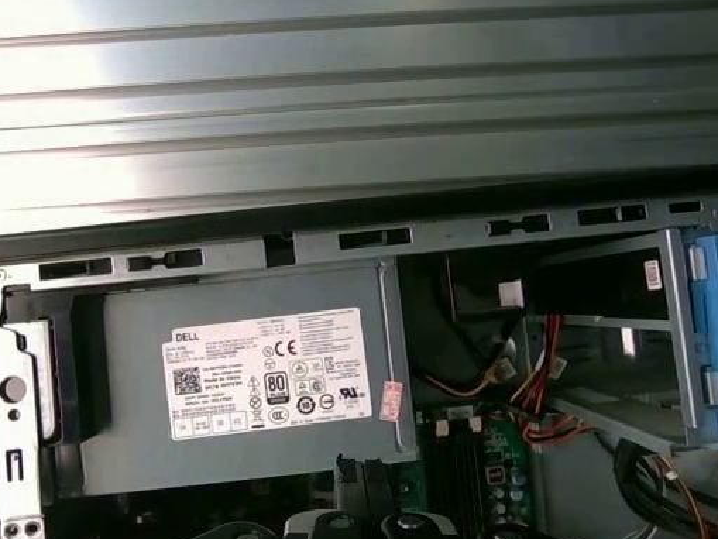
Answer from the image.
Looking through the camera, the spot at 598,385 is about 357 mm away.
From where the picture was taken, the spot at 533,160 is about 391 mm away.
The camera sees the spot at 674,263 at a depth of 220 mm.
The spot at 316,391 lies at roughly 214 mm from the camera.
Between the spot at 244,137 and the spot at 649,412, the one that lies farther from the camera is the spot at 244,137.
